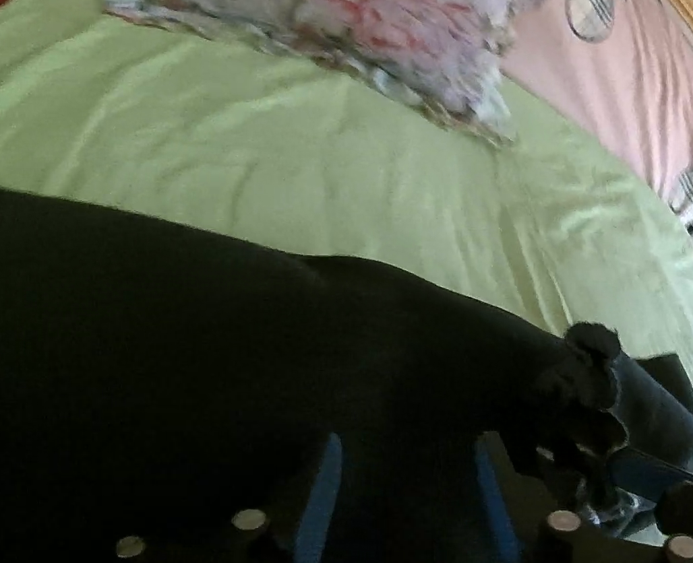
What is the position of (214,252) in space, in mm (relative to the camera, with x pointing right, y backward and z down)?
(-50, -152, -12)

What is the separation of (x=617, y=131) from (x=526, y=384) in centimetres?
64.5

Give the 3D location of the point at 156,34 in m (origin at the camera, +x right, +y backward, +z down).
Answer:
(-0.164, -0.277, -0.209)

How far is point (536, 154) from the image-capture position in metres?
0.482

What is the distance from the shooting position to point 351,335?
0.157 meters

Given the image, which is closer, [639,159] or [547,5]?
[547,5]

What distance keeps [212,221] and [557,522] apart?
188 millimetres

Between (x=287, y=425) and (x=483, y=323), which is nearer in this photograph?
(x=287, y=425)

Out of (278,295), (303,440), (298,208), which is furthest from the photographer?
(298,208)

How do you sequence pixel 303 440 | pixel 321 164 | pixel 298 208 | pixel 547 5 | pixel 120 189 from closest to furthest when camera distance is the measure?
pixel 303 440 → pixel 120 189 → pixel 298 208 → pixel 321 164 → pixel 547 5

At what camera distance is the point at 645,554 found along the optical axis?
0.173ft

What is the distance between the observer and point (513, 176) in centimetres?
41.6

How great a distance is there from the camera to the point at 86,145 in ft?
0.601

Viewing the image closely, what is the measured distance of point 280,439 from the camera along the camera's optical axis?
0.123 metres

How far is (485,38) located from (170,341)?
0.453 meters

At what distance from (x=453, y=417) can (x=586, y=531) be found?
0.096 meters

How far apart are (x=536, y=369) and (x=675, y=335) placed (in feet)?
1.187

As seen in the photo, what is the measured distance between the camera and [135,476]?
96 mm

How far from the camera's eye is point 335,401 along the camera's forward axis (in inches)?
5.49

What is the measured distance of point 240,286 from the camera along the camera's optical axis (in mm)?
147

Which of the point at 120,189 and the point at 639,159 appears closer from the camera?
the point at 120,189

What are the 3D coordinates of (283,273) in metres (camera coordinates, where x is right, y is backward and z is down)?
(-0.025, -0.161, -0.003)

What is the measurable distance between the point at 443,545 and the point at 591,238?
0.410m
